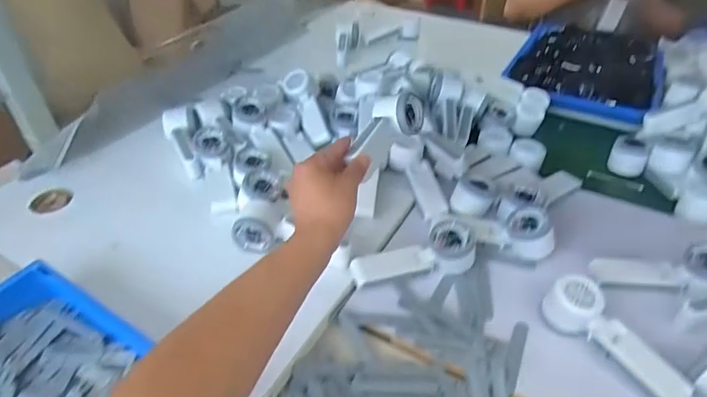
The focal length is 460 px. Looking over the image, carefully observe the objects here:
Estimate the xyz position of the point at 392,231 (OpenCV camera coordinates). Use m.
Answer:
(0.057, 0.049, 0.667)

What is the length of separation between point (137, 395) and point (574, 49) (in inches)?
43.25

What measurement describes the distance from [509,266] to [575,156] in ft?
1.42

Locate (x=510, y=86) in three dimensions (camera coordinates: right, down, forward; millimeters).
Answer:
(327, -235, 952)

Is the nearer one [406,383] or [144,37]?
[406,383]

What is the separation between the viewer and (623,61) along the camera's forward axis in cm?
103.7

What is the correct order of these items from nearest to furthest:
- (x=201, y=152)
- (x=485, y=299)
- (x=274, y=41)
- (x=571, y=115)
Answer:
(x=485, y=299) → (x=201, y=152) → (x=571, y=115) → (x=274, y=41)

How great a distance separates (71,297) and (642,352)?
65.7 cm

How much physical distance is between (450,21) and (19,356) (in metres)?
1.10

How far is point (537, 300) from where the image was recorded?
583 mm

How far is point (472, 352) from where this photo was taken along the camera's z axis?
0.52m

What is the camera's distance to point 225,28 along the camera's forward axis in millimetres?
1005

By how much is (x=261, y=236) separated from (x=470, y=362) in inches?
12.03

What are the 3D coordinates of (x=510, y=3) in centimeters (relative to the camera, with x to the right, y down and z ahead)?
(44.1, -54.9, 128.2)

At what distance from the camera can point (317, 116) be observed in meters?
0.80

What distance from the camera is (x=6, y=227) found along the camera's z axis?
26.59 inches

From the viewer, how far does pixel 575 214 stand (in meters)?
0.72

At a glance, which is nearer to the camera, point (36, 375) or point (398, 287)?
point (36, 375)

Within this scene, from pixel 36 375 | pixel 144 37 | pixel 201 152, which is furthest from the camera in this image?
pixel 144 37

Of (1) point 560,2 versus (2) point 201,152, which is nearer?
(2) point 201,152

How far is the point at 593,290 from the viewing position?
1.727 ft

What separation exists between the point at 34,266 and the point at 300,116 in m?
0.45

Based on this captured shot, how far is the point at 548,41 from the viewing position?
1.18 metres
